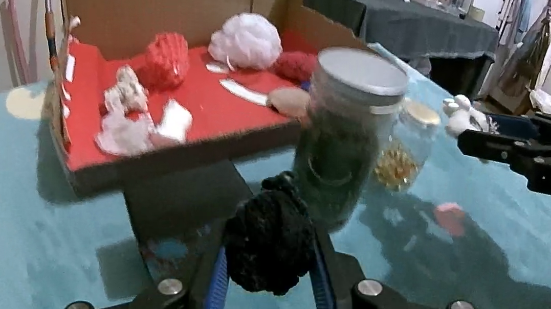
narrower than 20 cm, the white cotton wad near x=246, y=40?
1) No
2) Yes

2

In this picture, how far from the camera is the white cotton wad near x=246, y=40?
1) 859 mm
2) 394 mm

2

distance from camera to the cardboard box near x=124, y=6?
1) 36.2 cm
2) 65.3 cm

1

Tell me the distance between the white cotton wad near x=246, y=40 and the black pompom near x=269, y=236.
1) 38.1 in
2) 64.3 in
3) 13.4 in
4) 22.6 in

3

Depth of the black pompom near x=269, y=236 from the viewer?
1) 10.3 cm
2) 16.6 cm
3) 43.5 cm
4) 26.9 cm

1

